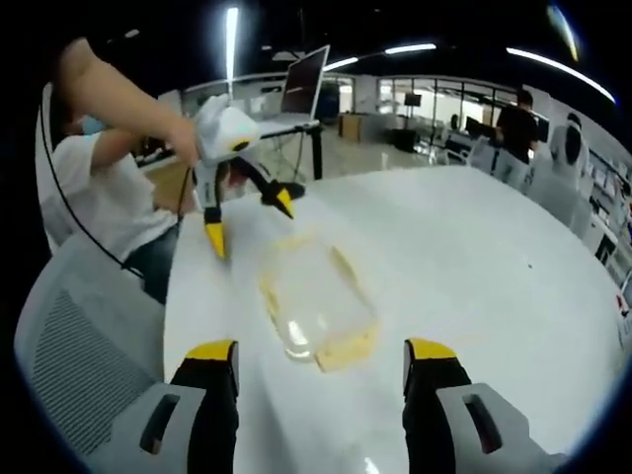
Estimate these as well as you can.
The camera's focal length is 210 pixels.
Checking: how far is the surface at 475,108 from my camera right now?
2929 millimeters
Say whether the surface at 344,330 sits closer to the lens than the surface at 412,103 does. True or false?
True
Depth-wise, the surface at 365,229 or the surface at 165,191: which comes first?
The surface at 365,229
